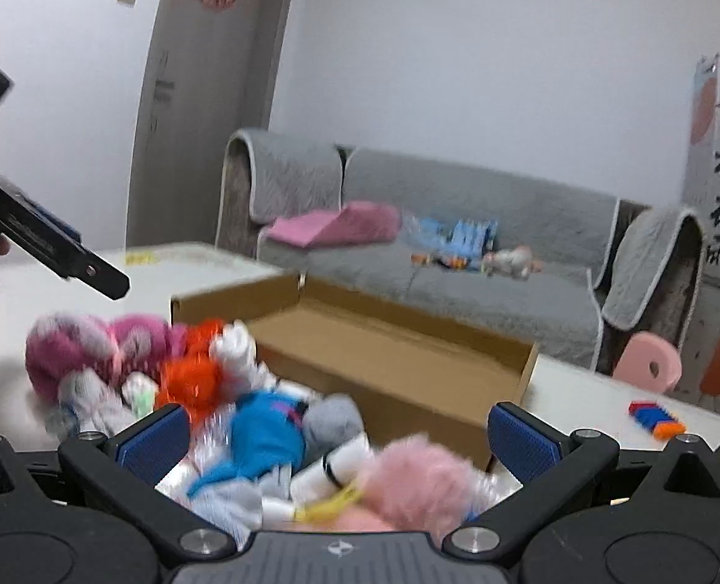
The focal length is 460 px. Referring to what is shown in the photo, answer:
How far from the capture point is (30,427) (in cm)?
25.4

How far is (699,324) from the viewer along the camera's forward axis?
1.081 meters

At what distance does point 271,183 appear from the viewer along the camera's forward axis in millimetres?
1583

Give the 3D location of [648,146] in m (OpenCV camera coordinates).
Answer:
(1.126, -0.572, 1.470)

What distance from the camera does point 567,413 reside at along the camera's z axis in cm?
42.5

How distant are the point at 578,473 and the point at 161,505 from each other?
74 mm

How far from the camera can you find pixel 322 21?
2023 millimetres

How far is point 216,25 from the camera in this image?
1848 mm

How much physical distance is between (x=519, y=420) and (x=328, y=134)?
7.120 feet

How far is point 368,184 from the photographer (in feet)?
6.309

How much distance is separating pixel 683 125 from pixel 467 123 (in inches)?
36.30

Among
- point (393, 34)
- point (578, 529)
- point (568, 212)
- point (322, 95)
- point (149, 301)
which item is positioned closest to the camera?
point (578, 529)

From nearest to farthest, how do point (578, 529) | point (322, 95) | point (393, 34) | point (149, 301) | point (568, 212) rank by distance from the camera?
1. point (578, 529)
2. point (149, 301)
3. point (568, 212)
4. point (393, 34)
5. point (322, 95)

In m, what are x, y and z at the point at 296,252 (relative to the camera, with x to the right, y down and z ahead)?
(-0.202, -0.126, 1.456)

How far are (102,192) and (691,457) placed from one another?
1.869 meters

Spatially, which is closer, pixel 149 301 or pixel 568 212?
pixel 149 301

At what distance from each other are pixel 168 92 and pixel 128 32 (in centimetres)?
38.4

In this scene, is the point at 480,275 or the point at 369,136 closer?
the point at 480,275

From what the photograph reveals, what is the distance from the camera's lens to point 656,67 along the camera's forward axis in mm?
1389

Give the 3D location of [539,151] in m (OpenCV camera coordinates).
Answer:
(0.720, -0.564, 1.686)

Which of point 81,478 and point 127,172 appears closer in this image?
point 81,478

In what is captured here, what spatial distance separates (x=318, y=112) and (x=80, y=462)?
2252 mm

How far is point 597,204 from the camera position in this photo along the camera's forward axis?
1512mm
